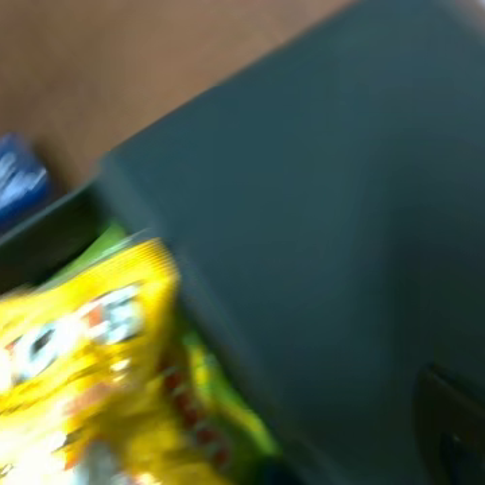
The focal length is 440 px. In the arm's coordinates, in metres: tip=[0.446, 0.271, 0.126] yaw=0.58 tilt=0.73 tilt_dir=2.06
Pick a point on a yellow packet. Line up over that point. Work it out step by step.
Yellow packet: at (63, 344)
Spot straight below the gripper: (175, 389)
Error right in the image ≈ -0.039 m
Error up in the image ≈ 0.015 m
Image right, in the arm's axes = (cos(yaw), sin(yaw)) = (cos(0.58), sin(0.58)) = (0.836, 0.548)
Image up, in the arm's axes = (-sin(yaw), cos(yaw)) = (-0.548, 0.836)
Move = error right · image right + error up · image up = -0.039 · (0.836, 0.548) + 0.015 · (-0.548, 0.836) = (-0.041, -0.009) m
Goal = tip + move = (0.446, 0.271) + (-0.041, -0.009) = (0.405, 0.262) m
Length of the move = √((-0.041)² + (-0.009)²) = 0.042 m
Lined up to begin with (within 0.02 m)? 0.042 ≥ 0.02, so no
